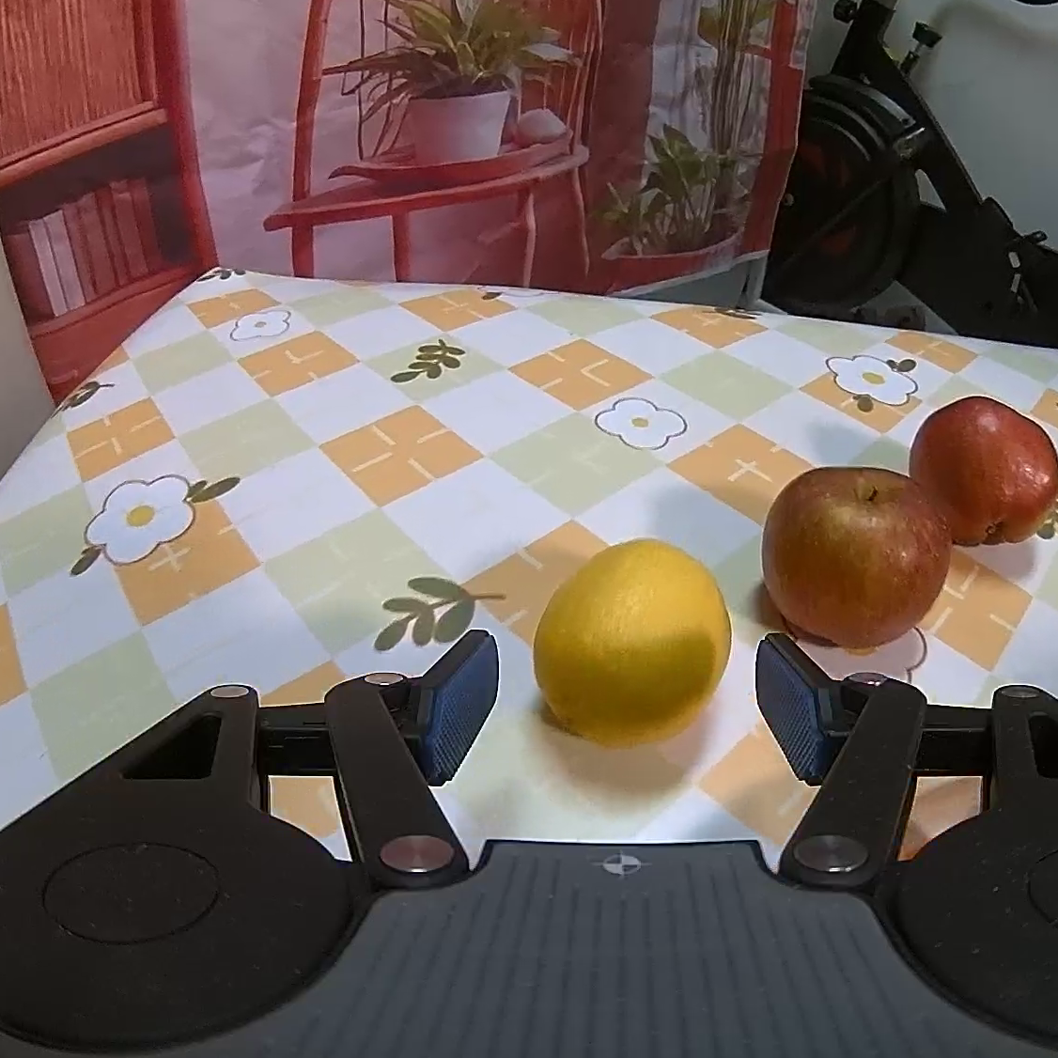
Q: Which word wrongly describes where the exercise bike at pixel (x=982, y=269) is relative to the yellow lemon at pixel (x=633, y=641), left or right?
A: left
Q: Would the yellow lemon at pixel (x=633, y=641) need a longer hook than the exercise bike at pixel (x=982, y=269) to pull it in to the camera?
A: no
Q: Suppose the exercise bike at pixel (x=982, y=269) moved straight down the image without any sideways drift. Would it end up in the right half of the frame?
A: yes
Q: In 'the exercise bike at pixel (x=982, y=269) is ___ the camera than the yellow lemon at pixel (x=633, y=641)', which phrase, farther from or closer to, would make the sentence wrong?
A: closer to
